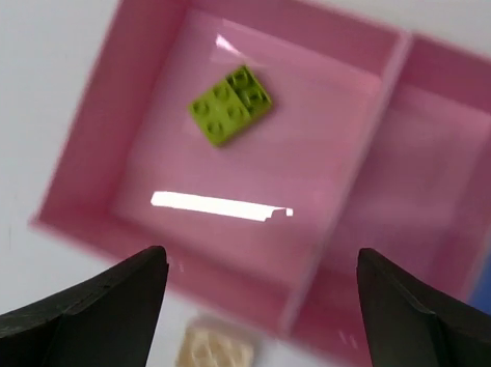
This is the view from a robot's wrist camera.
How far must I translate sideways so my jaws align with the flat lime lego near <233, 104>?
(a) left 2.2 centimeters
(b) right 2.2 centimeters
a
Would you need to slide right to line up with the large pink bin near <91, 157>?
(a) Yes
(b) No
b
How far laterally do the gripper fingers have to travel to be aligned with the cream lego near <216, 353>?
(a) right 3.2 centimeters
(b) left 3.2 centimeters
b
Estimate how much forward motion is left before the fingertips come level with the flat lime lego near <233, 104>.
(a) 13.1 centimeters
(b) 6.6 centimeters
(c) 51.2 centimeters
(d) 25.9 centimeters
a
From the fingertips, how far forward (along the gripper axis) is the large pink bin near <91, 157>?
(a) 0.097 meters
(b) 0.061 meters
a
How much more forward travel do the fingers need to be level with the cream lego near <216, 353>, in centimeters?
1.3 centimeters
